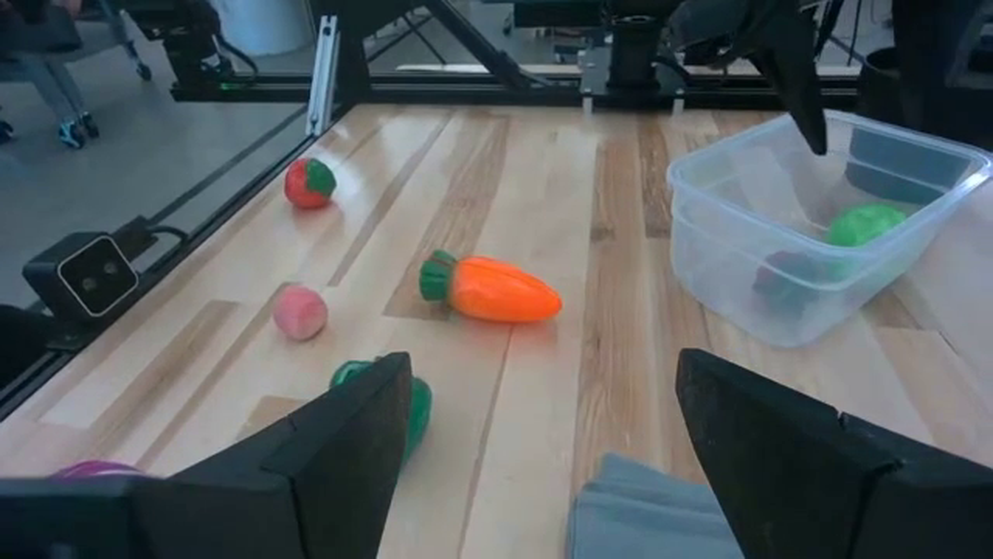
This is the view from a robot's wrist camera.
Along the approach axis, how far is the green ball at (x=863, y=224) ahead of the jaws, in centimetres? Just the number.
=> 21.7
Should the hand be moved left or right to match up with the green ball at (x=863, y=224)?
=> right
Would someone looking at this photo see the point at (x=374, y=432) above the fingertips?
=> no
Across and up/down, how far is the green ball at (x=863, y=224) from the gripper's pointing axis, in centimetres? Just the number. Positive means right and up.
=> 22.2, -2.2
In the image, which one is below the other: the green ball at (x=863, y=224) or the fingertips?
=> the fingertips
